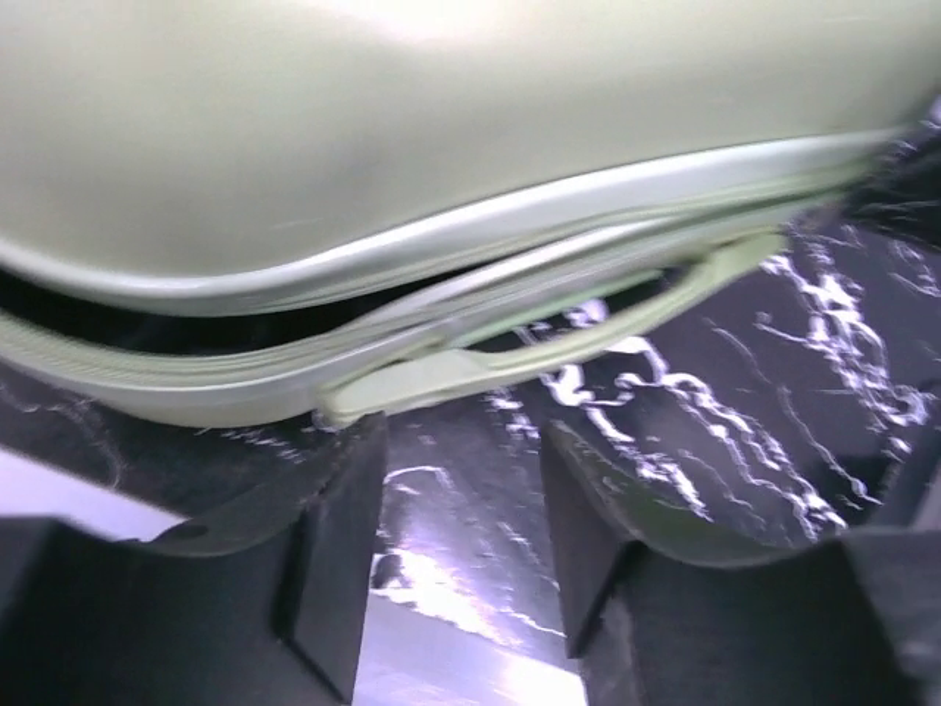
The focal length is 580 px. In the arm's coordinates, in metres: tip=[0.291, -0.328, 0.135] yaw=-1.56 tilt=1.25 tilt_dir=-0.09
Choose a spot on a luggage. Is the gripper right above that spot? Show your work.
Luggage: pixel (221, 162)
Going straight down, the gripper lands at: (392, 493)
Error right in the picture: about -0.062 m
Error up in the picture: about 0.040 m
Picture right, in the arm's axes = (cos(yaw), sin(yaw)) = (cos(-1.56), sin(-1.56)) = (0.011, -1.000)
Picture up, in the arm's axes = (-sin(yaw), cos(yaw)) = (1.000, 0.011)
Move = error right * picture right + error up * picture up = -0.062 * (0.011, -1.000) + 0.040 * (1.000, 0.011) = (0.039, 0.062) m
Target = tip + move = (0.291, -0.328) + (0.039, 0.062) = (0.330, -0.266) m
Distance to move = sqrt(0.039^2 + 0.062^2) = 0.073 m
Lined up (within 0.02 m)? 0.073 >= 0.02, so no
